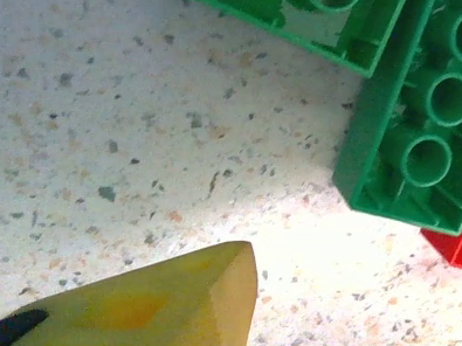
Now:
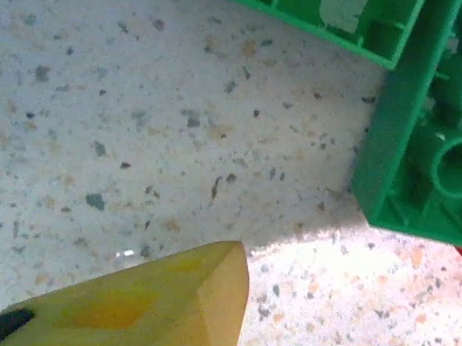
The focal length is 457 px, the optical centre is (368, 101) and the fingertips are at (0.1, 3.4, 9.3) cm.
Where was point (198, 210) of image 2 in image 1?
[198, 202]
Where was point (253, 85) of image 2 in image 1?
[249, 92]
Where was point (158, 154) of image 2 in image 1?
[164, 152]
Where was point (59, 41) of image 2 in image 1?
[81, 52]
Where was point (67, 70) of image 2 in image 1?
[87, 77]
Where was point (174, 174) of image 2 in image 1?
[178, 170]
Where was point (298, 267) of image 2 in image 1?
[285, 254]
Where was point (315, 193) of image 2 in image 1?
[300, 187]
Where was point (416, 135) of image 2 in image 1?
[389, 134]
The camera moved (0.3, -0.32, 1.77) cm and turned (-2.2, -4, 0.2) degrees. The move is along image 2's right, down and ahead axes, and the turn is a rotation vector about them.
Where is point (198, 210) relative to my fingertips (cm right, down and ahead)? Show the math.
Same point in image 1: (198, 202)
Lens distortion: small
Corrected for the turn = (198, 202) rotated by (2.2, 4, -0.2) degrees = (235, 182)
Parallax in x = 235 - 198 = 37 px
Pixels from centre = 235 - 368 = -133 px
Depth = (focal length * move right - pixels from centre * move ahead) / parallax = (457 * 0.3 - (-133) * 1.77) / 37 = (137.1 - (-235.41)) / 37 = 372.51 / 37 = 10.1 cm
Right of the camera = (x - centre x) * depth / focal length = (198 - 368) * 10.1 / 457 = -3.8 cm
Down from the camera = (y - centre y) * depth / focal length = (210 - 101) * 10.1 / 457 = 2.4 cm
Offset = (right, down, depth) - fingertips = (-3.8, 2.4, 10.1) - (0.1, 3.4, 9.3) = (-3.9, -1.0, 0.8) cm
Is that point where the fingertips would close? maybe
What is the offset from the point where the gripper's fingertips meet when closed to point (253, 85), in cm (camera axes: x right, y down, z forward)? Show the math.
Same point in image 1: (249, 92)
Lens distortion: small
Corrected for the turn = (249, 92) rotated by (2.2, 4, -0.2) degrees = (282, 75)
Parallax in x = 282 - 253 = 29 px
Pixels from centre = 282 - 368 = -86 px
Depth = (focal length * move right - pixels from centre * move ahead) / parallax = (457 * 0.3 - (-86) * 1.77) / 29 = (137.1 - (-152.22)) / 29 = 289.32 / 29 = 10.0 cm
Right of the camera = (x - centre x) * depth / focal length = (253 - 368) * 10.0 / 457 = -2.5 cm
Down from the camera = (y - centre y) * depth / focal length = (85 - 101) * 10.0 / 457 = -0.4 cm
Offset = (right, down, depth) - fingertips = (-2.5, -0.4, 10.0) - (0.1, 3.4, 9.3) = (-2.6, -3.8, 0.7) cm
Is that point where the fingertips would close? no
